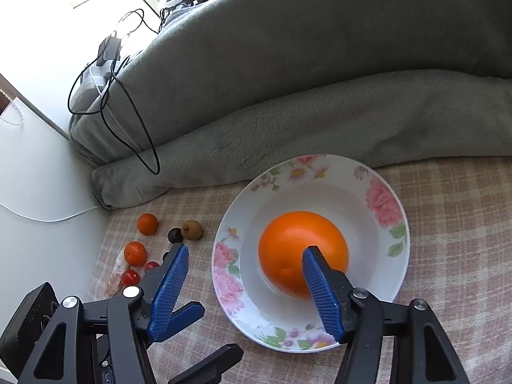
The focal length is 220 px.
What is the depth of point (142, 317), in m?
0.065
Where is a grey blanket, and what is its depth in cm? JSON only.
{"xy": [375, 64], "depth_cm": 15.6}
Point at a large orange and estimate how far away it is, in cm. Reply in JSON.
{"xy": [283, 243], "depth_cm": 15.0}
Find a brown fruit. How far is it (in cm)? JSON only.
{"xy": [191, 230], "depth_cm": 26.8}
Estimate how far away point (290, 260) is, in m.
0.142
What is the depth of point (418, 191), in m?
0.164
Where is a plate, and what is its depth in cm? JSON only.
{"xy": [337, 187], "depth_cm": 19.5}
